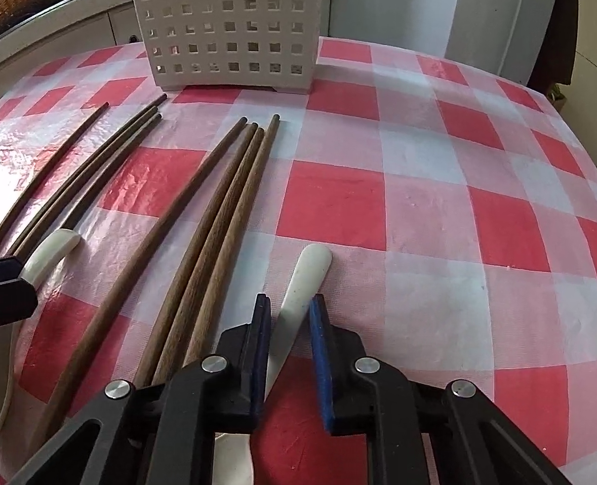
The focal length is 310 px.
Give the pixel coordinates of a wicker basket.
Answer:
(7, 1)

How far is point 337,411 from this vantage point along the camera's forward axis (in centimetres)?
6.9

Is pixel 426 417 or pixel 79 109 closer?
pixel 426 417

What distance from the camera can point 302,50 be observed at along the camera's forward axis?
20.3cm

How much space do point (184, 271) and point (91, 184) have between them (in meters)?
0.10

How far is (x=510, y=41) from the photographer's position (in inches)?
15.55

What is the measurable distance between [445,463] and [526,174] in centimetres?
22.8

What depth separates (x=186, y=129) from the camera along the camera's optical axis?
20.6 cm

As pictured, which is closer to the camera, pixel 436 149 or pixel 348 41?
pixel 436 149

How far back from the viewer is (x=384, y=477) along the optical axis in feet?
0.15

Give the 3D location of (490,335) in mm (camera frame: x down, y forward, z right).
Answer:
(46, 127, 94)

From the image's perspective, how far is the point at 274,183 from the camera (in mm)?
177

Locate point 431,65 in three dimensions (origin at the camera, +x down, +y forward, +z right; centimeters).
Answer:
(-20.5, 29.9, 15.7)

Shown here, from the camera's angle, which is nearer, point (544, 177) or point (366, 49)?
point (544, 177)

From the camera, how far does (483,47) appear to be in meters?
0.39

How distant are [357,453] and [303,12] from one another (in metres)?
0.26

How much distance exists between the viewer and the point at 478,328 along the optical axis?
0.13m

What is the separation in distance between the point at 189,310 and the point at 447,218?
0.15 metres
